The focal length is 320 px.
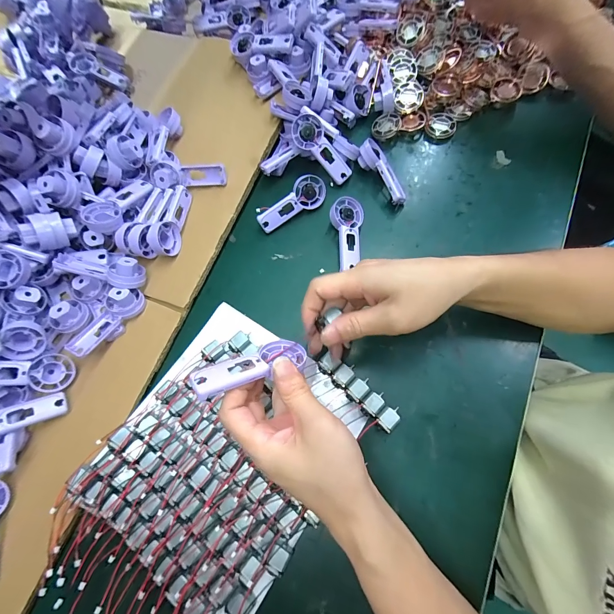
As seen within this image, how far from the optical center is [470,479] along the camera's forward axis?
0.302 metres

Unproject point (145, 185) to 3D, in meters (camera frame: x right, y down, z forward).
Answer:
(-0.203, -0.153, 0.399)

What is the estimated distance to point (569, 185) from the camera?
0.383m

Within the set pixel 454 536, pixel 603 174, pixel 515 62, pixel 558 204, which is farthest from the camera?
pixel 603 174

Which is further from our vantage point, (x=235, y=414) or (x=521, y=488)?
(x=521, y=488)

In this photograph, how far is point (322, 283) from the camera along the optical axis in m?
0.264

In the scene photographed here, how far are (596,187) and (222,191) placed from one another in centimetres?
59.5

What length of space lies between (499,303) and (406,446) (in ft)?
0.534

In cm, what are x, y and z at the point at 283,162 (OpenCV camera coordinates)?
(-3.0, -18.8, 41.1)

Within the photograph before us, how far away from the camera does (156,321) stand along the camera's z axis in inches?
14.55

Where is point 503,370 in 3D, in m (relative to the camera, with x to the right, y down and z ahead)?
(0.201, 0.065, 0.323)

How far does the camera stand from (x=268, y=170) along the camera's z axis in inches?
16.09

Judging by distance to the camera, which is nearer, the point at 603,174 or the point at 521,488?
the point at 521,488

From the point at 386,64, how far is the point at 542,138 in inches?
9.30

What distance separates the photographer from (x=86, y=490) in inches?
11.92

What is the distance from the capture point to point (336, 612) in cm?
27.5

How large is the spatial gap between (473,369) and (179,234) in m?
0.371

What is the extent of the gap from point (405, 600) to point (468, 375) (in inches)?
7.96

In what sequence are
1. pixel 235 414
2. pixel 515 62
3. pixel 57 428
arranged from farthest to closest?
pixel 515 62 > pixel 57 428 > pixel 235 414

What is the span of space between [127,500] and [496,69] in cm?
68.1

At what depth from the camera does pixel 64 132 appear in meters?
0.348

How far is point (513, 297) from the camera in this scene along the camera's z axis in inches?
10.80
